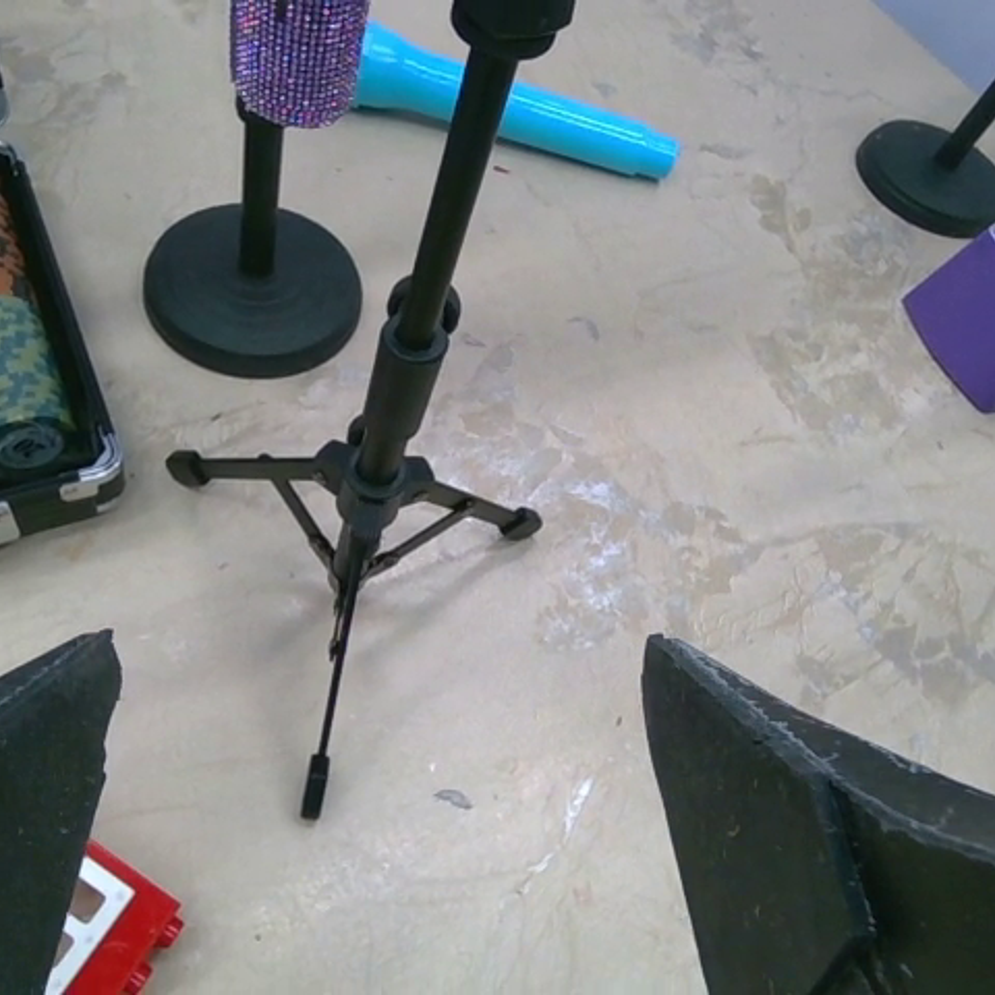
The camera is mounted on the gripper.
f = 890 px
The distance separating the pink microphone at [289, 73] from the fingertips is 7.3 inches.
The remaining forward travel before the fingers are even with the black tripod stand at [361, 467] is 4.9 inches.
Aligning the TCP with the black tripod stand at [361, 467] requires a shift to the left.
